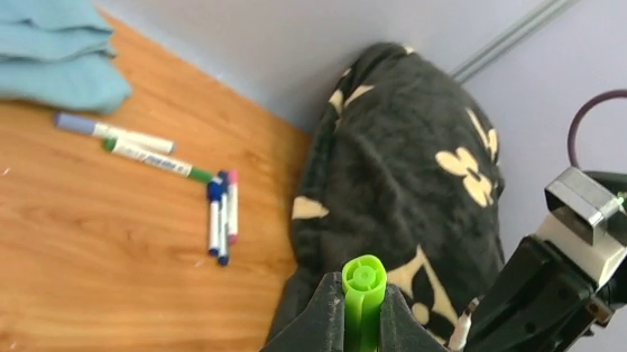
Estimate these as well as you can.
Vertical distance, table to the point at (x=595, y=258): 29.7cm.
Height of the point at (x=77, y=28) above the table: 3.8cm.
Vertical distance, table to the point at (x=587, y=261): 29.2cm.
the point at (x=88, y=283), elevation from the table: 0.0cm.
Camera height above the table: 28.4cm.
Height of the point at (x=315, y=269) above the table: 2.4cm.
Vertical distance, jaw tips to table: 22.3cm.
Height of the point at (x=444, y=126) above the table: 23.8cm.
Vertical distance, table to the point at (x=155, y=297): 0.0cm.
